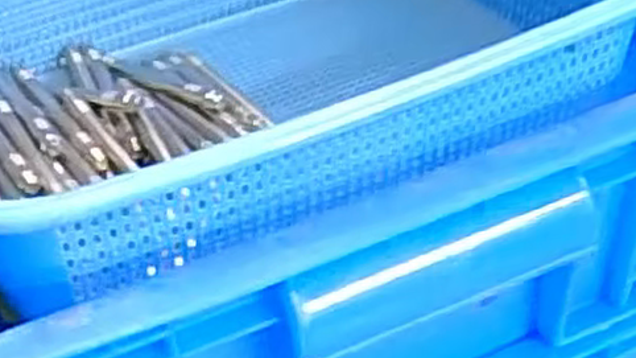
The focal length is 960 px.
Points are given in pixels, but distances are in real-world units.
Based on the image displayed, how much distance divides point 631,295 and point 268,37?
0.201 meters

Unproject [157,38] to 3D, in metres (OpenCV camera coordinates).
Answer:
(-0.077, -0.067, 0.454)

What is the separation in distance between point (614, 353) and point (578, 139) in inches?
4.92

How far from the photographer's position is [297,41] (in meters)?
0.474

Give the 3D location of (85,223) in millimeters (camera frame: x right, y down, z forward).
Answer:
(-68, 13, 276)

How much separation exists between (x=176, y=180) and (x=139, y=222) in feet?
0.071

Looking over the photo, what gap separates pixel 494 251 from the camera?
31.6 cm

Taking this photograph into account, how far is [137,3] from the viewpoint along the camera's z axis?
0.448 m

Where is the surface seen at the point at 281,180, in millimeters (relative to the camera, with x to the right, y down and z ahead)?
(-12, 0, 303)

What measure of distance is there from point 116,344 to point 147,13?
23.3 cm

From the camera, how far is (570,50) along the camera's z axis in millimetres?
340

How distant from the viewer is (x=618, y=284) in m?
0.386

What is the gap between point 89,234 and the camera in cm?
28.1

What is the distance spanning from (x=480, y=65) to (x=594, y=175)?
0.193 feet

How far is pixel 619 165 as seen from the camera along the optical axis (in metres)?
0.335

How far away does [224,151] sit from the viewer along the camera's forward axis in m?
0.275

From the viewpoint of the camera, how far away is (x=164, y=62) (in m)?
0.429
